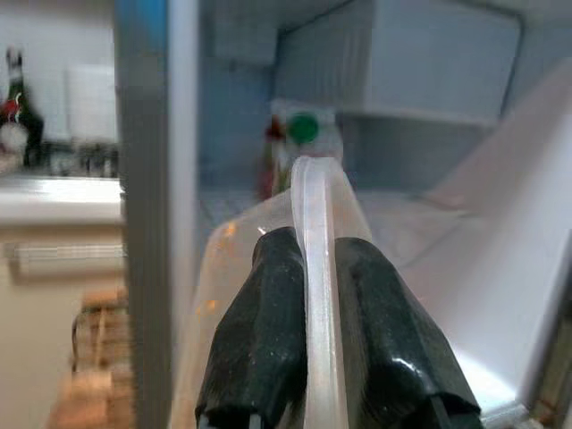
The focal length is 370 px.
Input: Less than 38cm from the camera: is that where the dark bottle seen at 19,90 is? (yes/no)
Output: No.
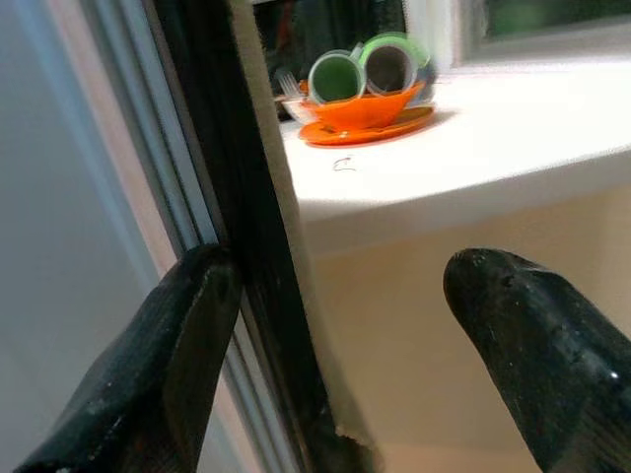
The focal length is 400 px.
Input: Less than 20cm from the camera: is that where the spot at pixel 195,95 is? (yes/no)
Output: Yes.
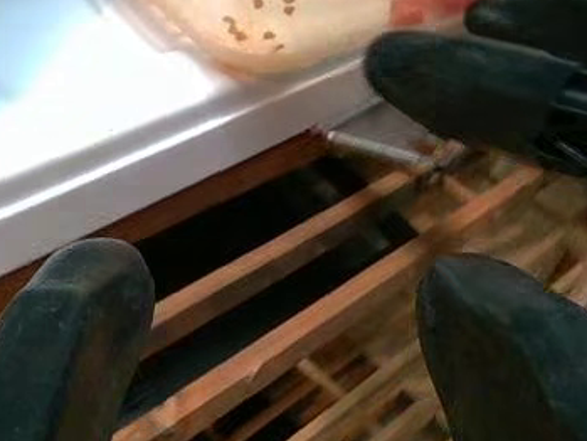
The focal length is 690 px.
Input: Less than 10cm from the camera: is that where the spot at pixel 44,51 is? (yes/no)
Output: No.
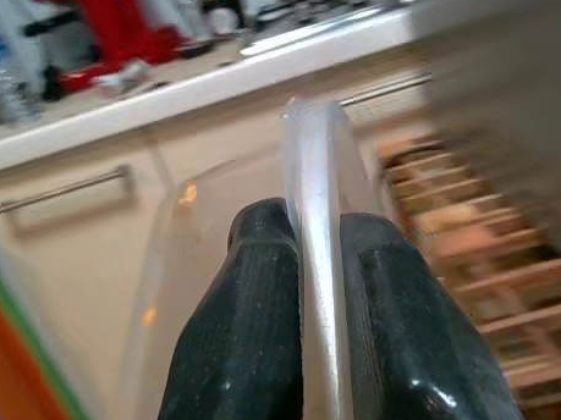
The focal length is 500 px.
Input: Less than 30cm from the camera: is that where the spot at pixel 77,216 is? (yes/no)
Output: No.
